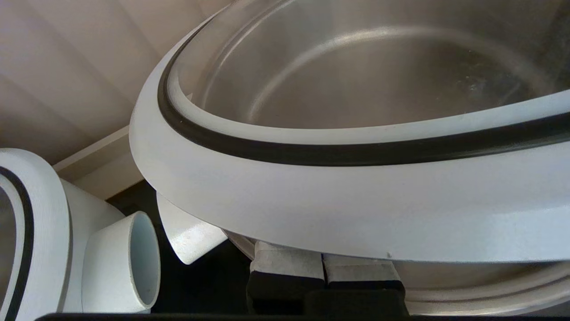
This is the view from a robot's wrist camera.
How much distance separates the camera from pixel (83, 104)? (Unit: m) Digits only.
Answer: 0.386
Pixel (131, 93): how much farther than pixel (49, 229)? (Unit: m) Digits only.
Answer: 0.188
Of pixel (99, 187) and pixel (59, 41), which one is farther from the camera?
Answer: pixel (99, 187)
Pixel (18, 71) — depth? (Unit: m) Digits only.
Answer: 0.330
So how far is pixel (154, 283) from pixel (131, 93)? (Unit: m) Digits only.
Answer: 0.278
I'd like the distance from the camera to pixel (154, 283). (Unit: m) Digits only.
Answer: 0.234
Could you work out the distance between pixel (59, 41) and pixel (18, 71)? (Unit: m) Digits only.
Answer: 0.059
